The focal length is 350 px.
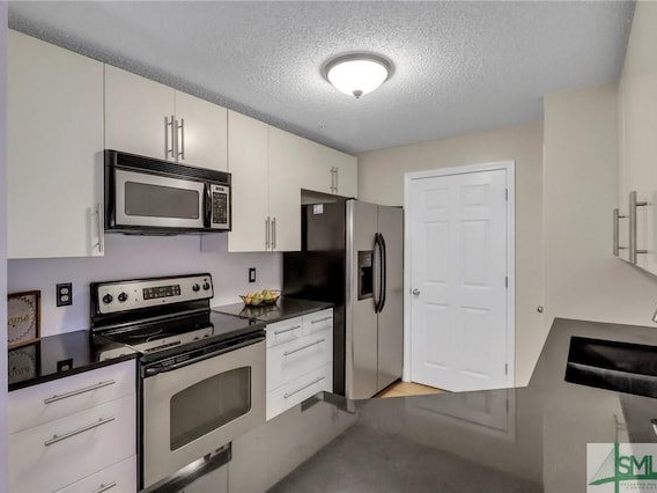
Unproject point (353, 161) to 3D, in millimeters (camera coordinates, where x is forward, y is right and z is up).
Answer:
(3575, 261, 883)

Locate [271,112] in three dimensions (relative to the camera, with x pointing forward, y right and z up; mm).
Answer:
(2572, -423, 993)

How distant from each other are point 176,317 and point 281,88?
1637mm

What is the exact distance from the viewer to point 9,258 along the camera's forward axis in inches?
59.1

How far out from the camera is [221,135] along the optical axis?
2.28 m

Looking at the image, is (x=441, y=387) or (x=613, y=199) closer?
(x=613, y=199)

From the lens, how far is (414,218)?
3.33 metres

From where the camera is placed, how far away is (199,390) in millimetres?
1876

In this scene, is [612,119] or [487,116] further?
[487,116]

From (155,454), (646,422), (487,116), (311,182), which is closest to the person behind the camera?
(646,422)

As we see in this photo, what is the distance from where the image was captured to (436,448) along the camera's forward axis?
76 cm

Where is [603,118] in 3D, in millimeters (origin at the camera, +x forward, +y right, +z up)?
(1986, 1609, 749)

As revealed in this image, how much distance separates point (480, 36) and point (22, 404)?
2398 mm

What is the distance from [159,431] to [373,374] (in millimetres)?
1804

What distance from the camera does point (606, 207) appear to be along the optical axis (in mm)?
1968

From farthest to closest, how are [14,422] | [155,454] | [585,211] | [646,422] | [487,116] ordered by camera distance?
[487,116]
[585,211]
[155,454]
[14,422]
[646,422]

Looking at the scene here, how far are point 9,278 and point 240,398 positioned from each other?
1333 millimetres

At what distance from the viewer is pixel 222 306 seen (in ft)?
8.97

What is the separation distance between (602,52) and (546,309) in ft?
4.69

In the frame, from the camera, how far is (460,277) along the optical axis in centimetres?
308

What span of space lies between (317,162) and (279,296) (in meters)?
1.25

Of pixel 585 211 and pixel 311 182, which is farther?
pixel 311 182

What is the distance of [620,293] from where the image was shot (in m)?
1.93
